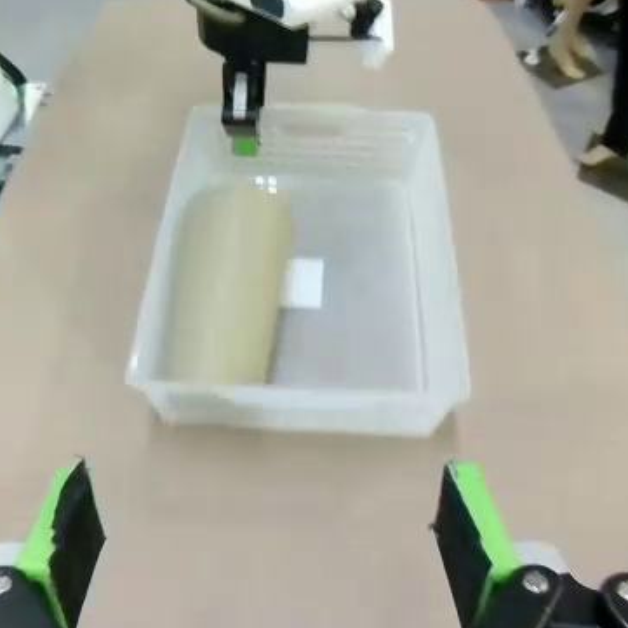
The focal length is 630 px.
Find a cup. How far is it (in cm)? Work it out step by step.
Location: (227, 284)
Edges: (181, 275), (284, 294)
Apparent size = √((284 − 181)² + (294 − 275)²) = 105 px
Real size ≈ 7.4 cm
Depth = focal length × real size / apparent size = 630 × 7.4 / 105 = 44.4 cm
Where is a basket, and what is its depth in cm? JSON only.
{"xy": [298, 397], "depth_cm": 37.5}
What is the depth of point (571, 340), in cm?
47.4
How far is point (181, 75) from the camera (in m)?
0.730
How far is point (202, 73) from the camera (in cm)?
72.9
